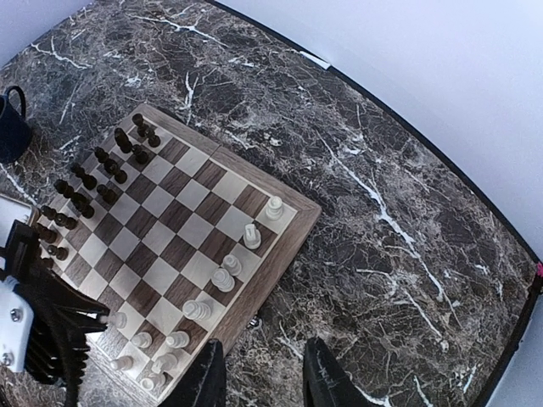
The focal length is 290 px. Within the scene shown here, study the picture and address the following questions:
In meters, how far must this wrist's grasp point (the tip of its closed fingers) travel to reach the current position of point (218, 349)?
0.02

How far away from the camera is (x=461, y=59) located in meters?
0.28

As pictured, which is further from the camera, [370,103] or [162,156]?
[370,103]

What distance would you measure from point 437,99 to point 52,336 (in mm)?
482

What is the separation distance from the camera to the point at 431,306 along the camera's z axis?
0.30 meters

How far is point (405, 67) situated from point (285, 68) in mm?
190

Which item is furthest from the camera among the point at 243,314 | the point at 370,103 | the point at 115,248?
the point at 370,103

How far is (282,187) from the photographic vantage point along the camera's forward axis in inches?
12.72

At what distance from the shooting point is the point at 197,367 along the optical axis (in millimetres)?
73

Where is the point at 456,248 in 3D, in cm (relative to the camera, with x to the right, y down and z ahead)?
(26.3, 6.1, 33.3)

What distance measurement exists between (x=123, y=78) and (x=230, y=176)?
0.28 meters

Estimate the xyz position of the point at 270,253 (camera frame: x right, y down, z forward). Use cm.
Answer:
(0.7, 5.1, 29.4)

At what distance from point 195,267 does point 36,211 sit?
25.7cm

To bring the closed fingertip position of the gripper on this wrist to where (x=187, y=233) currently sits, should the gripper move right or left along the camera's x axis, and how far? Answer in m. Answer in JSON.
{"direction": "left", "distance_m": 0.081}

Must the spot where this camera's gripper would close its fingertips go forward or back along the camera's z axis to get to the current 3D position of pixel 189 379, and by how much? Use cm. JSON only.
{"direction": "back", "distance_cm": 2.6}

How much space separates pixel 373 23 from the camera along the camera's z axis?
34.5cm

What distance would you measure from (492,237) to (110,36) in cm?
77.5

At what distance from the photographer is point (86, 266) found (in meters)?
0.28

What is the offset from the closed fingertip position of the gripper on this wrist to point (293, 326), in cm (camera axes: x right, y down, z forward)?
(3.2, 8.0, 20.3)

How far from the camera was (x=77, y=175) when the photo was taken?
289mm

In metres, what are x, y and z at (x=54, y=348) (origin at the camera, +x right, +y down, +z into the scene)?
(-0.095, 0.066, 0.097)

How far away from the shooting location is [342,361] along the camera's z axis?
0.28 metres

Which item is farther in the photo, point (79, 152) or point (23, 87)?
point (23, 87)

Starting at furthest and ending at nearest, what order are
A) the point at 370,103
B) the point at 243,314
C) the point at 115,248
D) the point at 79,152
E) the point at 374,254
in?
1. the point at 370,103
2. the point at 79,152
3. the point at 374,254
4. the point at 115,248
5. the point at 243,314

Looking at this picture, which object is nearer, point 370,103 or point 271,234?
point 271,234

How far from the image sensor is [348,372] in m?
0.28

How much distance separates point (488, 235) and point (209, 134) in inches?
17.00
